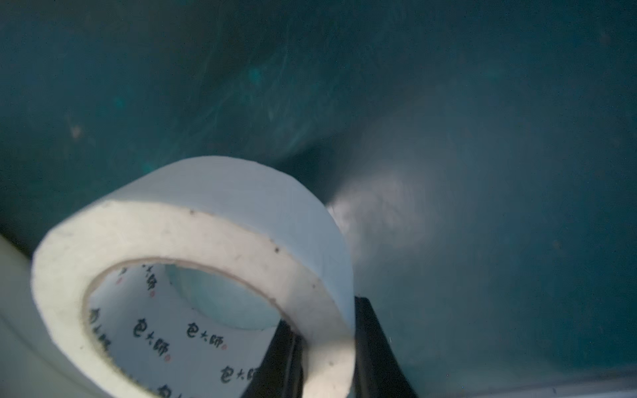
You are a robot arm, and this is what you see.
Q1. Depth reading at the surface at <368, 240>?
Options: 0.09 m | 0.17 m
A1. 0.17 m

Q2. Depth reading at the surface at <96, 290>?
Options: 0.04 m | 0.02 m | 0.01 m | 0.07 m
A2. 0.07 m

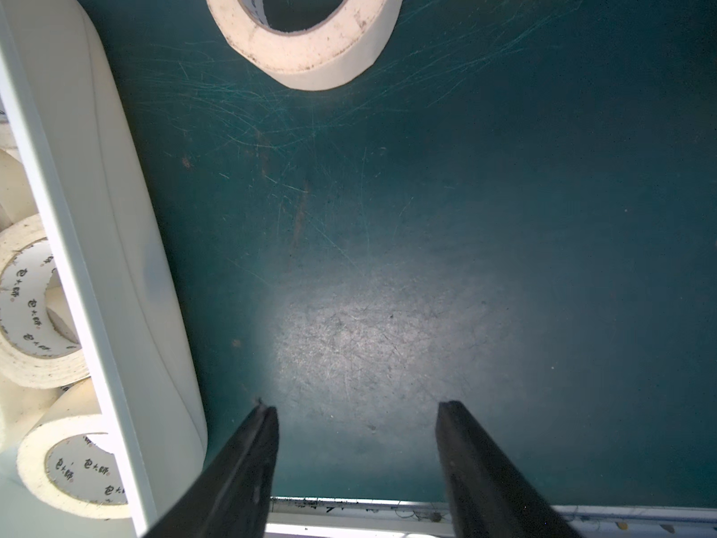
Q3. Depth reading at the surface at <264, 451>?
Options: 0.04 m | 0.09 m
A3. 0.09 m

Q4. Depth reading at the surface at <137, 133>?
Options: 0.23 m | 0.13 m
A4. 0.23 m

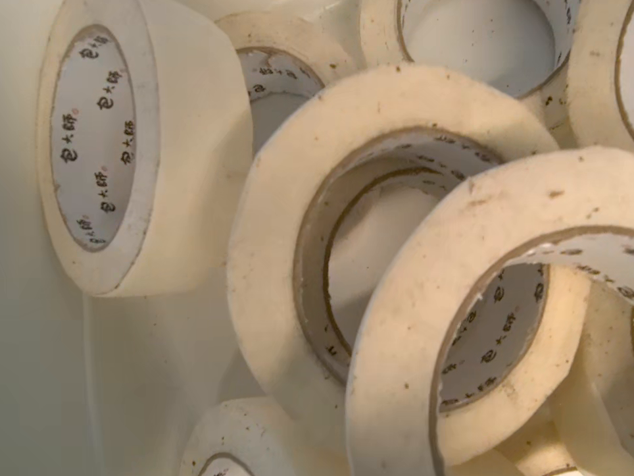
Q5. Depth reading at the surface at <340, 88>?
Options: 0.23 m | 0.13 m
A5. 0.13 m

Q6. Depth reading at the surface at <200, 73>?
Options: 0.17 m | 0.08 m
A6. 0.17 m

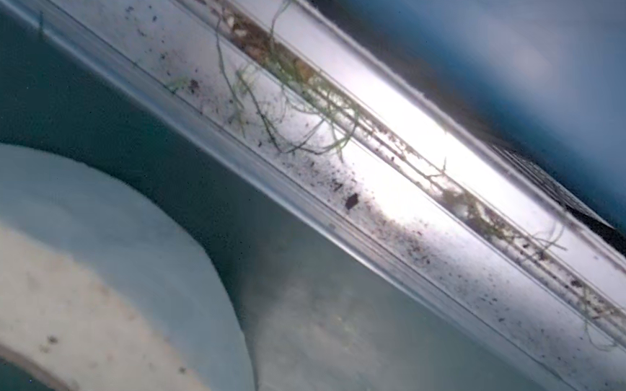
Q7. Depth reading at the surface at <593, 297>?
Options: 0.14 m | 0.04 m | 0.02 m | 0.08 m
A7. 0.14 m

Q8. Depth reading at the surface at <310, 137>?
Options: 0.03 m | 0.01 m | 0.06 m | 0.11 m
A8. 0.11 m

